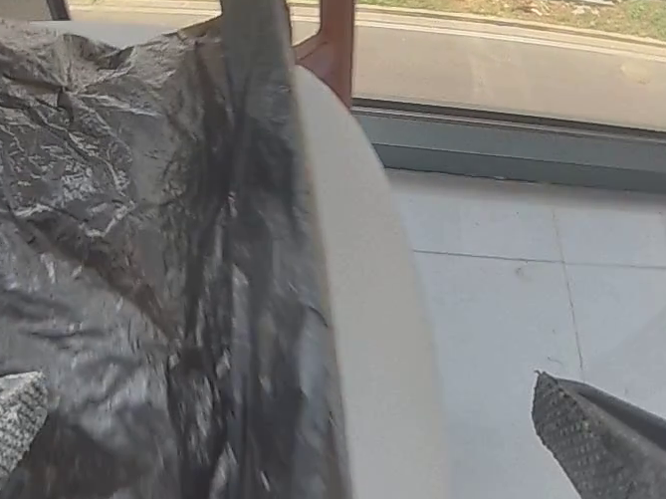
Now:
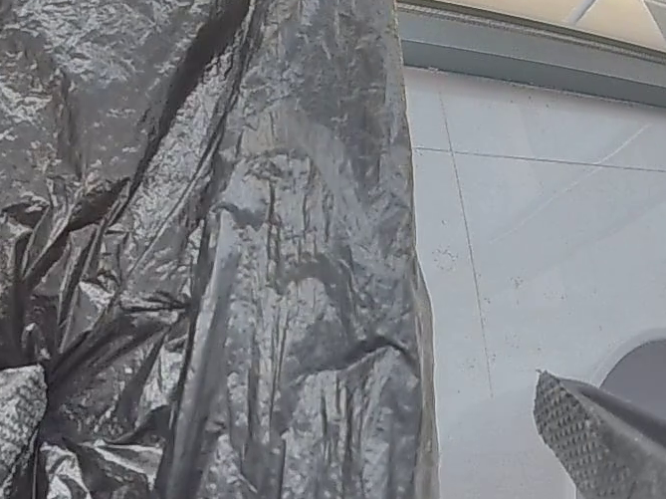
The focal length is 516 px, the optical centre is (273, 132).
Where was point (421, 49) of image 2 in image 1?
[527, 164]
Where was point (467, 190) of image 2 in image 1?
[574, 301]
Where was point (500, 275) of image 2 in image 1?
[604, 382]
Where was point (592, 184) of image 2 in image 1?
out of view
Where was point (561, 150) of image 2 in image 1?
out of view
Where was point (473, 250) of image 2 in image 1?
[578, 358]
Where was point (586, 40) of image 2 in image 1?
out of view
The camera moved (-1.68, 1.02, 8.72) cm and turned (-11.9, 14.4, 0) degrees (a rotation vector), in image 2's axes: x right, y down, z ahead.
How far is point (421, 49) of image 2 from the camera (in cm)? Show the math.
In image 1: (527, 164)
Lens distortion: too large to triangulate
Depth ≈ 68.5 cm
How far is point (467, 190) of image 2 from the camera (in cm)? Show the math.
In image 1: (574, 301)
Lens distortion: too large to triangulate
Depth ≈ 63.0 cm
